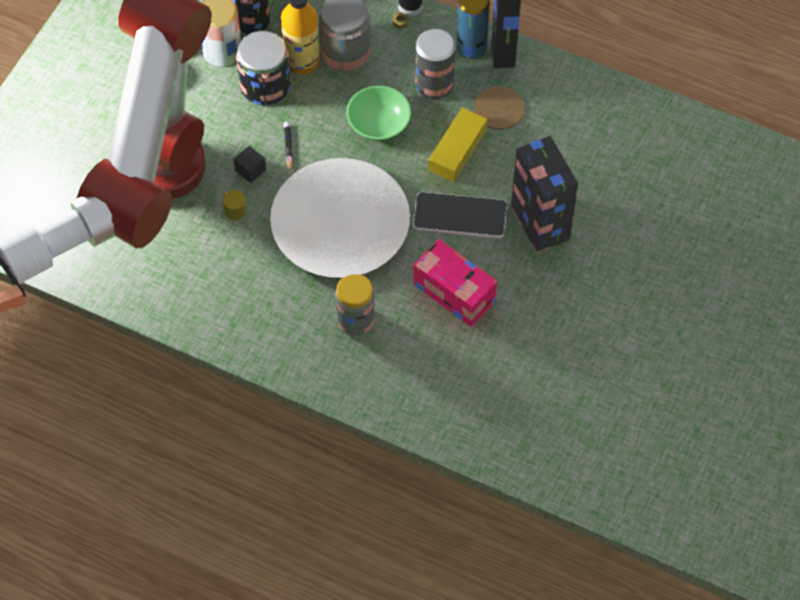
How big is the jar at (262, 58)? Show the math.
Actual size ≈ 12.5 cm
Opposite edges: (260, 31), (266, 104)
Apparent size = √((266 − 260)² + (104 − 31)²) = 73 px
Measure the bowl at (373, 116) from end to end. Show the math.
Actual size ≈ 9.9 cm
Opposite edges: (358, 132), (398, 92)
Apparent size = √((398 − 358)² + (132 − 92)²) = 57 px
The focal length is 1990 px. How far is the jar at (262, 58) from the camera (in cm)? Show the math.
Distance from the camera = focal length × actual size ÷ apparent size = 1990 × 12.5 ÷ 73 = 340.8 cm
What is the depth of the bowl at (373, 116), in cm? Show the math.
Distance from the camera = focal length × actual size ÷ apparent size = 1990 × 9.9 ÷ 57 = 345.6 cm
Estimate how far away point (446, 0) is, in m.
4.292
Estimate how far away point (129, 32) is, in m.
3.070
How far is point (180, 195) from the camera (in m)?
3.331
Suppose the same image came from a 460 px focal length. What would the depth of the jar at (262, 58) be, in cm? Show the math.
Distance from the camera = focal length × actual size ÷ apparent size = 460 × 12.5 ÷ 73 = 78.8 cm
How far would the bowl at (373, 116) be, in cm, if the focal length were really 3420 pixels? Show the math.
Distance from the camera = focal length × actual size ÷ apparent size = 3420 × 9.9 ÷ 57 = 594.0 cm
